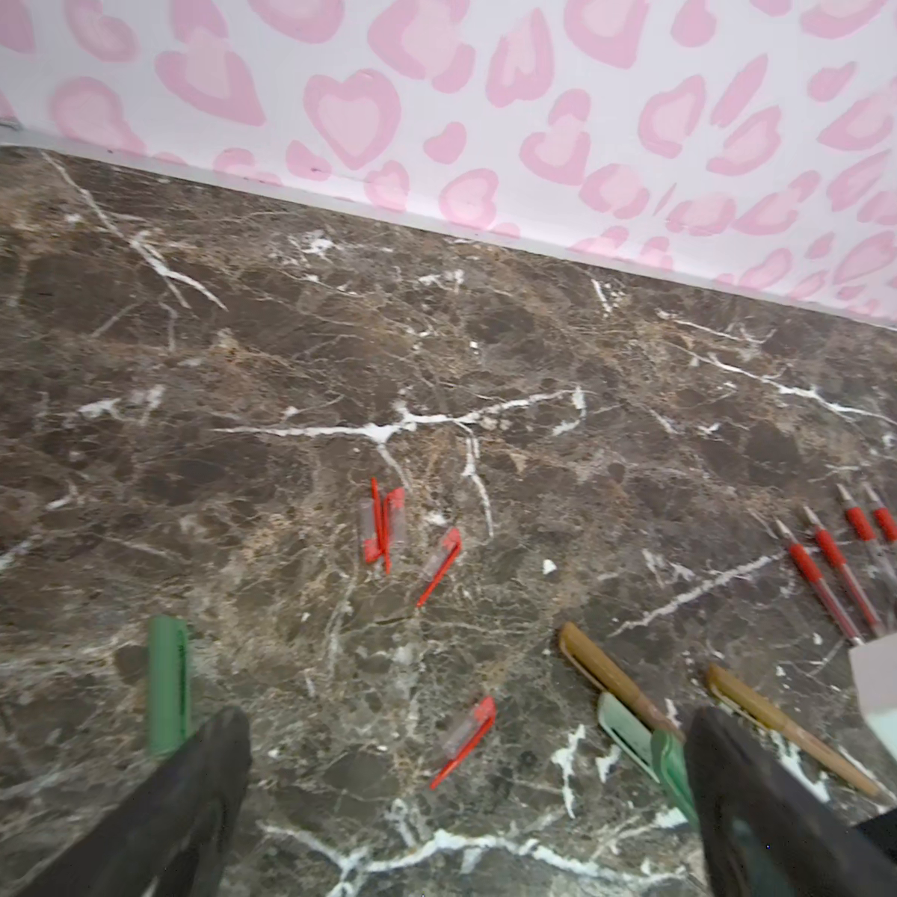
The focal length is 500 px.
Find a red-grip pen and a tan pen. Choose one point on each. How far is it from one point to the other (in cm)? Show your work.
Red-grip pen: at (812, 574), depth ≈ 40.8 cm
Tan pen: at (727, 686), depth ≈ 33.1 cm
Difference in the image plane ≈ 12.0 cm
Depth difference = 40.8 − 33.1 = 7.7 cm
Total distance = √(difference in the image plane² + depth difference²) = √(12.0² + 7.7²) = 14.3 cm
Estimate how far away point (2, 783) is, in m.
0.210
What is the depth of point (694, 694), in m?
0.334
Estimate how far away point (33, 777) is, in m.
0.214
